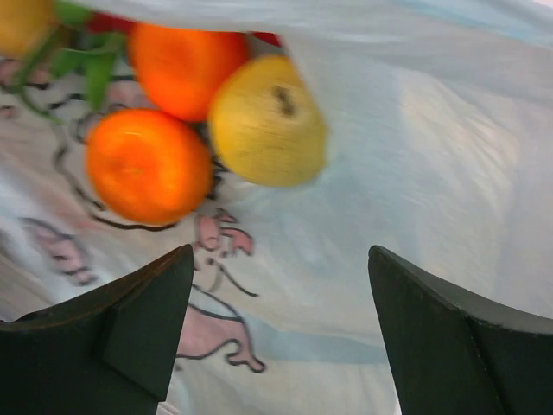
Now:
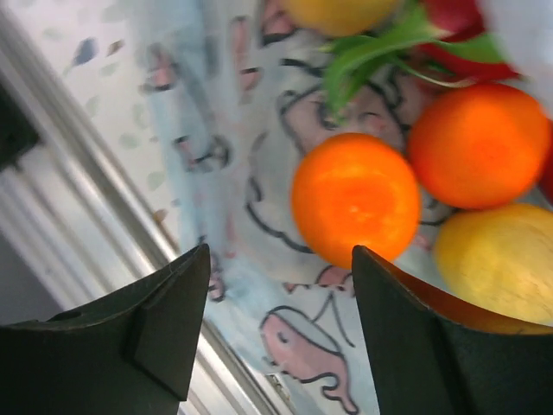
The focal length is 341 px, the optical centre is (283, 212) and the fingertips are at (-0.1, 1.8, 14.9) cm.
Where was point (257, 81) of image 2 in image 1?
[17, 114]
